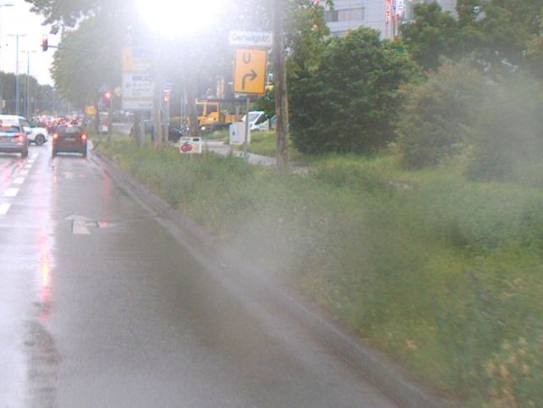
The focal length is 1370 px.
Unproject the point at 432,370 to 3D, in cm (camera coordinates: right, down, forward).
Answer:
(93, 92, 825)

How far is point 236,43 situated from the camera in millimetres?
23003

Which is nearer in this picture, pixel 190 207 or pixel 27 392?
pixel 27 392

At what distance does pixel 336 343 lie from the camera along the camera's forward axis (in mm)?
10046

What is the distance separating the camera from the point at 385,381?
8678mm

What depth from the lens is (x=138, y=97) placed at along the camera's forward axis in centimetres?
6558

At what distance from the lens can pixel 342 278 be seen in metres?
11.0

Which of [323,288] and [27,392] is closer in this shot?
[27,392]

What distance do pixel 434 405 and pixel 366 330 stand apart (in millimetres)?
2068

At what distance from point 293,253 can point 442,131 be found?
30.9 meters

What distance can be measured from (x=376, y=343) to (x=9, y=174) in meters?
51.6

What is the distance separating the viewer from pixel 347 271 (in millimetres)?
10894

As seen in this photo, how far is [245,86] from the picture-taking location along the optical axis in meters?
23.1

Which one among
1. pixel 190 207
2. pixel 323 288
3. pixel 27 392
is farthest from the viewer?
pixel 190 207

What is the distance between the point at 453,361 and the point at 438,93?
1432 inches

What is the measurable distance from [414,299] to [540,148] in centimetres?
2594

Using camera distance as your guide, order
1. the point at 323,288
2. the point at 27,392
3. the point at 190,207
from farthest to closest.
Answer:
the point at 190,207 → the point at 323,288 → the point at 27,392

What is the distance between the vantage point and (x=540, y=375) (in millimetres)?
6455

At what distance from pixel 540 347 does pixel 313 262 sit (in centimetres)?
567

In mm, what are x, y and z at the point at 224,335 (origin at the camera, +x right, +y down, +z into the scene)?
(-804, 2106, 23295)

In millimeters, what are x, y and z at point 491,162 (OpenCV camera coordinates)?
(5617, -1044, 36308)

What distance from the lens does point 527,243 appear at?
14.1 metres
